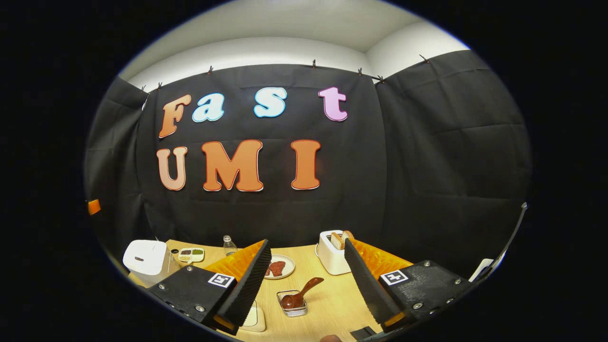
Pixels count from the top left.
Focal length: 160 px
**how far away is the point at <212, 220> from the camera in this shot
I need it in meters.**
Looks like 0.778 m.

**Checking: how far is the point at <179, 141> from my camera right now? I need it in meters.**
About 0.700 m from the camera.

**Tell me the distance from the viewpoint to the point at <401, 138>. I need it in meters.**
It's roughly 0.788 m from the lens.

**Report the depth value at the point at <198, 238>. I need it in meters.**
It's 0.766 m away.

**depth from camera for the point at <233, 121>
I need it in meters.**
Around 0.766 m.

